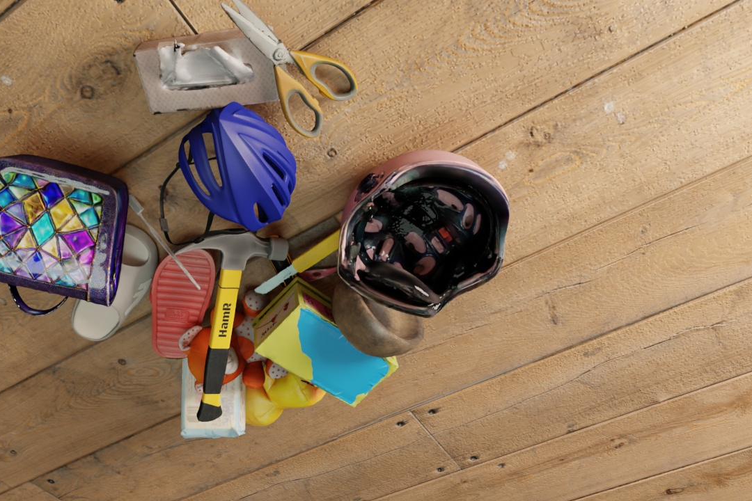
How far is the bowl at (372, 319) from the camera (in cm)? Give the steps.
Edges: (331, 298), (422, 339)
Physical size across the line of sight: about 15.8 cm
Apparent size = sqrt((422 - 331)^2 + (339 - 298)^2) = 100 px
Focal length: about 640 px
Depth = focal length * physical size / apparent size = 640 * 15.8 / 100 = 101.1 cm
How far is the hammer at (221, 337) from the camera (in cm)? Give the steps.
Edges: (201, 239), (219, 417)
Physical size across the line of sight: about 27.7 cm
Apparent size = sqrt((219 - 201)^2 + (417 - 239)^2) = 179 px
Depth = focal length * physical size / apparent size = 640 * 27.7 / 179 = 99.0 cm
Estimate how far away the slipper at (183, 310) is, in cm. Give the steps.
Edges: (190, 250), (167, 358)
Physical size across the line of sight: about 18.5 cm
Apparent size = sqrt((190 - 167)^2 + (358 - 250)^2) = 110 px
Depth = focal length * physical size / apparent size = 640 * 18.5 / 110 = 107.6 cm
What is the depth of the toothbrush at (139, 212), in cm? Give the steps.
Edges: (128, 196), (198, 289)
Physical size across the line of sight: about 17.9 cm
Apparent size = sqrt((198 - 128)^2 + (289 - 196)^2) = 116 px
Depth = focal length * physical size / apparent size = 640 * 17.9 / 116 = 98.8 cm
